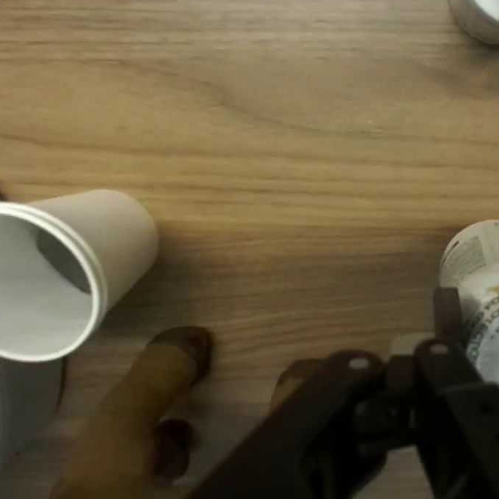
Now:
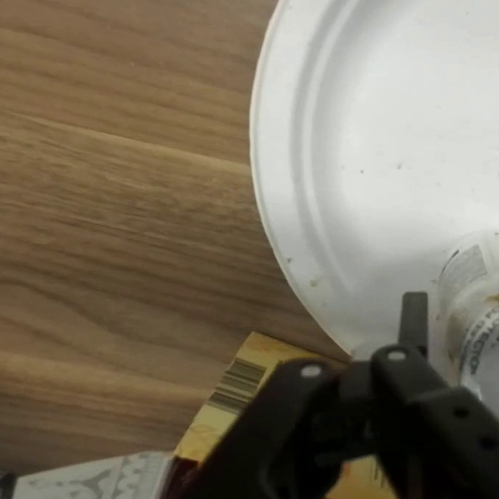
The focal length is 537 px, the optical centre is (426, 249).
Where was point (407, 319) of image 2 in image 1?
on the gripper
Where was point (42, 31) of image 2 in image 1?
[437, 163]
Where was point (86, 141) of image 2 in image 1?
hidden
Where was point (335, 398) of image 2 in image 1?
on the gripper
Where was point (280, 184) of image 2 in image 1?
out of view
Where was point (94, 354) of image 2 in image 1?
hidden
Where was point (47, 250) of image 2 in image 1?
hidden
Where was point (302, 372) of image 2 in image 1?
on the gripper
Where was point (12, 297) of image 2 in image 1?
hidden
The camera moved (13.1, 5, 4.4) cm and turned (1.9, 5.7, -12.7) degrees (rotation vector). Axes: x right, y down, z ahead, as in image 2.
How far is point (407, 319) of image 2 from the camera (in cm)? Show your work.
Same point in image 1: it moves with the camera, so can't triangulate
Estimated depth ≈ 14.3 cm
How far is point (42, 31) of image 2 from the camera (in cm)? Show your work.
Same point in image 1: (437, 163)
Lens distortion: small
With the camera's turn undone = (437, 163) rotated by (-1.9, -5.7, 12.7) degrees = (401, 180)
Disparity in x = 401 − 42 = 359 px
Pixels from centre = 401 − 426 = -25 px
Depth = (focal length × move right − pixels from centre × move ahead) / disparity = (537 × 13.1 − (-25) × 4.4) / 359 = (7034.7 − (-110)) / 359 = 7144.7 / 359 = 19.9 cm
